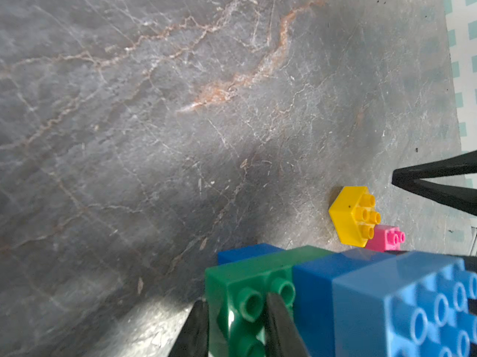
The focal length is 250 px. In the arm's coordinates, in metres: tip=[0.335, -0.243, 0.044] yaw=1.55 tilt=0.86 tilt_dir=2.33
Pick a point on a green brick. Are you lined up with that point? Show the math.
Green brick: pixel (244, 305)
Going straight down, the gripper lands at: (233, 315)
Gap right in the picture ≈ -0.003 m
Gap up in the picture ≈ 0.007 m
Picture right, in the arm's axes = (cos(yaw), sin(yaw)) = (cos(1.55), sin(1.55)) = (0.021, 1.000)
Picture up, in the arm's axes = (-sin(yaw), cos(yaw)) = (-1.000, 0.021)
Move = gap right × picture right + gap up × picture up = -0.003 × (0.021, 1.000) + 0.007 × (-1.000, 0.021) = (-0.007, -0.003) m
Target = tip + move = (0.335, -0.243) + (-0.007, -0.003) = (0.328, -0.246) m
Distance to move = √((-0.007)² + (-0.003)²) = 0.008 m
Lined up (within 0.02 m)? 0.008 < 0.02, so yes
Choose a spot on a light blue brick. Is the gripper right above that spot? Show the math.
Light blue brick: pixel (405, 324)
Going straight down, the gripper lands at: (233, 315)
Gap right in the picture ≈ 0.026 m
Gap up in the picture ≈ 0.007 m (as if seen from straight overhead; perspective puts the point's pixel below the landing spot)
Picture right, in the arm's axes = (cos(yaw), sin(yaw)) = (cos(1.55), sin(1.55)) = (0.021, 1.000)
Picture up, in the arm's axes = (-sin(yaw), cos(yaw)) = (-1.000, 0.021)
Move = gap right × picture right + gap up × picture up = 0.026 × (0.021, 1.000) + 0.007 × (-1.000, 0.021) = (-0.006, 0.026) m
Target = tip + move = (0.335, -0.243) + (-0.006, 0.026) = (0.329, -0.217) m
Distance to move = √((-0.006)² + 0.026²) = 0.027 m
Lined up (within 0.02 m)? 0.027 ≥ 0.02, so no
